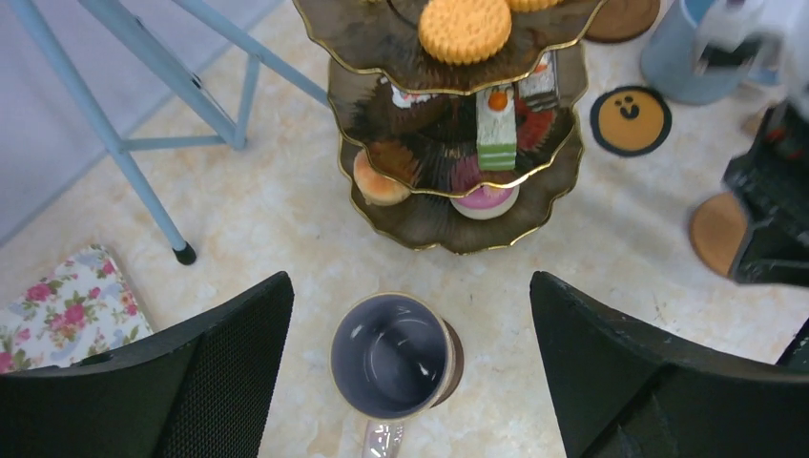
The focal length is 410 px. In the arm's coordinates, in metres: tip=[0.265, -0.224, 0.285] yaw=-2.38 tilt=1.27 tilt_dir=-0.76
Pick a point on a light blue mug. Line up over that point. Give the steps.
Light blue mug: pixel (689, 88)
Going straight down, the gripper lands at: (445, 339)
Error right in the picture ≈ 0.255 m
Error up in the picture ≈ 0.259 m
Picture right, in the arm's axes = (cos(yaw), sin(yaw)) = (cos(-2.38), sin(-2.38)) = (-0.724, -0.690)
Picture up, in the arm's axes = (-sin(yaw), cos(yaw)) = (0.690, -0.724)
Move = error right × picture right + error up × picture up = 0.255 × (-0.724, -0.690) + 0.259 × (0.690, -0.724) = (-0.006, -0.363) m
Target = tip + move = (0.265, -0.224) + (-0.006, -0.363) = (0.259, -0.587) m
Length of the move = √((-0.006)² + (-0.363)²) = 0.363 m
Lined up before moving (within 0.02 m)? 0.363 ≥ 0.02, so no
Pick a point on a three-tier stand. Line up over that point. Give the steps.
Three-tier stand: pixel (363, 29)
Going straight down, the gripper lands at: (445, 339)
Error right in the picture ≈ -0.027 m
Error up in the picture ≈ 0.144 m
Picture right, in the arm's axes = (cos(yaw), sin(yaw)) = (cos(-2.38), sin(-2.38)) = (-0.724, -0.690)
Picture up, in the arm's axes = (-sin(yaw), cos(yaw)) = (0.690, -0.724)
Move = error right × picture right + error up × picture up = -0.027 × (-0.724, -0.690) + 0.144 × (0.690, -0.724) = (0.119, -0.086) m
Target = tip + move = (0.265, -0.224) + (0.119, -0.086) = (0.384, -0.310) m
Length of the move = √(0.119² + (-0.086)²) = 0.147 m
Lined up before moving (within 0.02 m)? 0.147 ≥ 0.02, so no
